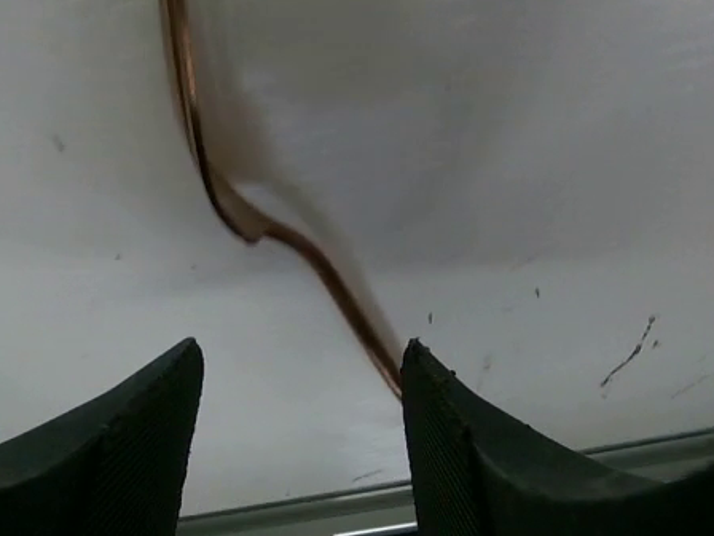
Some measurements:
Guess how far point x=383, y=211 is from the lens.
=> Roughly 15.9 cm from the viewpoint.
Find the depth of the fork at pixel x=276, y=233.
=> About 16.1 cm.
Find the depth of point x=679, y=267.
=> I'd estimate 18.5 cm.
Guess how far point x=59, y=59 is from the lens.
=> Close to 12.1 cm.
